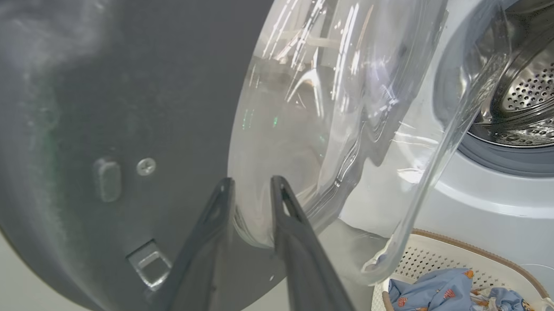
### Is the spot at column 542, row 41 nearer than 400 mm to the camera or not? Return a boolean.
False

### How far back from the lens is the spot at column 506, row 307?
464 mm.

### Estimate how far the spot at column 532, row 206 lies from the spot at column 517, row 104 in the physical scene.
295 mm.

